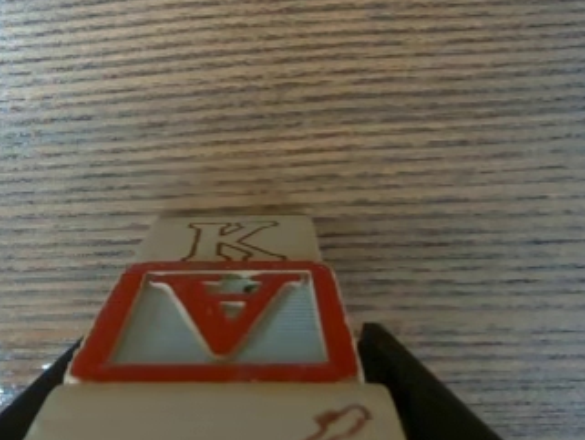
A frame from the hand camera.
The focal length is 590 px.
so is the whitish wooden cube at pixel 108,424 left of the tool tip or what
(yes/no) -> yes
